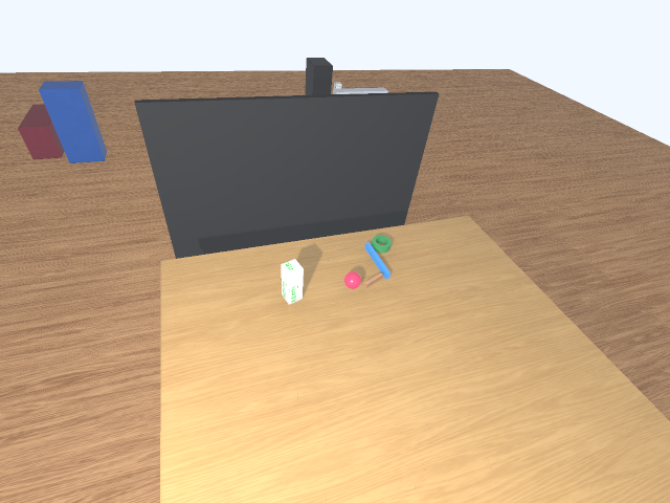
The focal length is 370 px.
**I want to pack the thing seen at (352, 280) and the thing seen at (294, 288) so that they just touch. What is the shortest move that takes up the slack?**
Around 102 mm

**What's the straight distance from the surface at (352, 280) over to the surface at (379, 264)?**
Around 109 mm

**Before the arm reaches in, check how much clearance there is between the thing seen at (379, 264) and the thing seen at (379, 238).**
Around 9 mm

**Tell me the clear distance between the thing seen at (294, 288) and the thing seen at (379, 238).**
Around 247 mm

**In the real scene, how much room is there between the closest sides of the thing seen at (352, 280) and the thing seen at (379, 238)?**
Around 125 mm

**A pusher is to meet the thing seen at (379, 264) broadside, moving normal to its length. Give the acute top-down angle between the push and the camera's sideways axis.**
Around 26 degrees

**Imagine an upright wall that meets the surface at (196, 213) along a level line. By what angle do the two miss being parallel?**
Around 0 degrees

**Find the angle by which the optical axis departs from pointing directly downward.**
Around 49 degrees

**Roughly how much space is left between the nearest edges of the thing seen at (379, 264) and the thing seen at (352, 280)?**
Around 69 mm

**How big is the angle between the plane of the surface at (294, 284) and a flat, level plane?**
Around 90 degrees

